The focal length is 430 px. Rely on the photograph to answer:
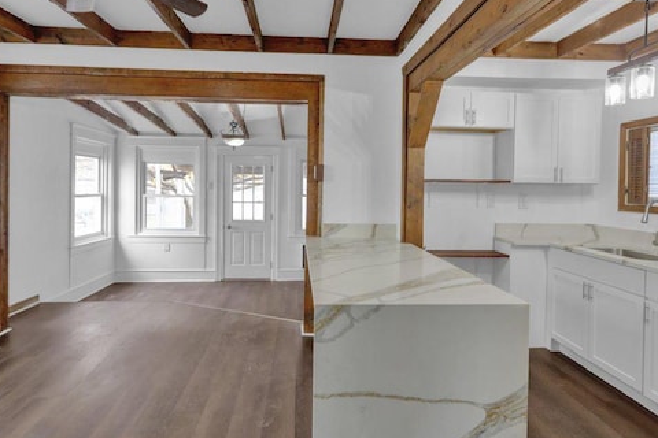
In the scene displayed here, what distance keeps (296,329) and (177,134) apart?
4.19m

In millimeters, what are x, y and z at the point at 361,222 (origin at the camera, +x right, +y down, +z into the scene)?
(278, 23, 3741)

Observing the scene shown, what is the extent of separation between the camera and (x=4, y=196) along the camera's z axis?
3.69 m

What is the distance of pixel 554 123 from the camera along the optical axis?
146 inches

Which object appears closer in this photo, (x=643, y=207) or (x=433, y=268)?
(x=433, y=268)

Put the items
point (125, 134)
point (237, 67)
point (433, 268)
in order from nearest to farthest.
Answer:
1. point (433, 268)
2. point (237, 67)
3. point (125, 134)

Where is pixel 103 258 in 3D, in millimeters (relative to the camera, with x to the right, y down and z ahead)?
(-3400, 576, 6586)

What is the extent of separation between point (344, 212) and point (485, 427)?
236cm

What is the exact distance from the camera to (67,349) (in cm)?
359

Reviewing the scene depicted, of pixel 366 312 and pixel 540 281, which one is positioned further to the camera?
pixel 540 281

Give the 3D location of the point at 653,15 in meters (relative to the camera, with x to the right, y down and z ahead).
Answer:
(2.12, -1.34, 2.76)

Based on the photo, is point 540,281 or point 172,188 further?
point 172,188

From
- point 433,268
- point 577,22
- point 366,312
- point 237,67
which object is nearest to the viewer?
point 366,312

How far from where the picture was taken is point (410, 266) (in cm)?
230

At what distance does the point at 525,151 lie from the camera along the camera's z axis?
3.71 m

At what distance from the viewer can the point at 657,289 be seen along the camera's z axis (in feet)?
8.44

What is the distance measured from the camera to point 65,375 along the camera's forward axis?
3113mm

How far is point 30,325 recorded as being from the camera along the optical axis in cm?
419

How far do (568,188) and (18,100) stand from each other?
18.3 feet

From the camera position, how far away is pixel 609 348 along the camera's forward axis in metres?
2.98

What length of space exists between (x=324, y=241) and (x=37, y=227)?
11.9 feet

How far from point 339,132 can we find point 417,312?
7.95 ft

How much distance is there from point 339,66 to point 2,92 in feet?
9.28
